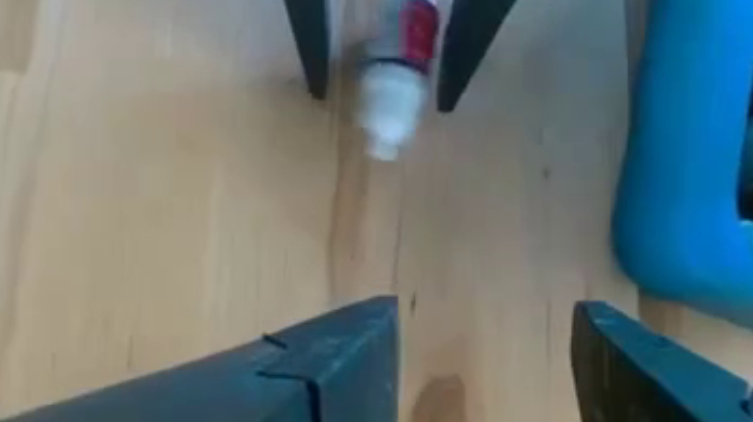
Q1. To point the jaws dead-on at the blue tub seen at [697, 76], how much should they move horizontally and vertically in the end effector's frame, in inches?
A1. Aligning the claw with the blue tub seen at [697, 76] in the gripper's own frame takes 2.5 in right and 0.8 in up.

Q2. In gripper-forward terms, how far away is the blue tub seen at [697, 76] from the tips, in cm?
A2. The fingertips would draw even with the blue tub seen at [697, 76] after a forward move of 10.0 cm.

